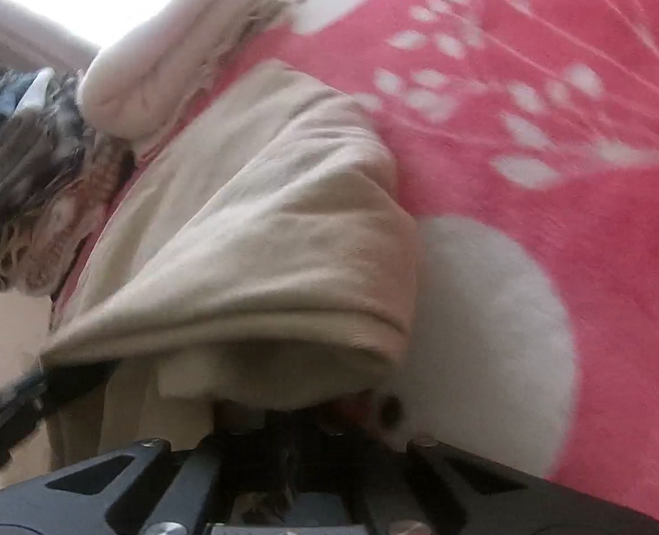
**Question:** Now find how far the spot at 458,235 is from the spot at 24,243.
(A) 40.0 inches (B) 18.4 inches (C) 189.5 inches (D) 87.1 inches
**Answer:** (B) 18.4 inches

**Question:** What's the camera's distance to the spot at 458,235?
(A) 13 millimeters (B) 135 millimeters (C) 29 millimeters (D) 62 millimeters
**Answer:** (B) 135 millimeters

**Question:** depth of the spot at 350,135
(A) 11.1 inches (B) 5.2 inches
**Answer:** (B) 5.2 inches

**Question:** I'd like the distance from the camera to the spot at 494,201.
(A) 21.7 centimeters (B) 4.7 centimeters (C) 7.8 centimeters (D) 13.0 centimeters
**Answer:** (D) 13.0 centimeters

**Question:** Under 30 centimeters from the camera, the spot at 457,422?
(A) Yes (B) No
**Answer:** (A) Yes

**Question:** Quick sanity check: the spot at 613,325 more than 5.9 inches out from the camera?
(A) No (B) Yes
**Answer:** (A) No

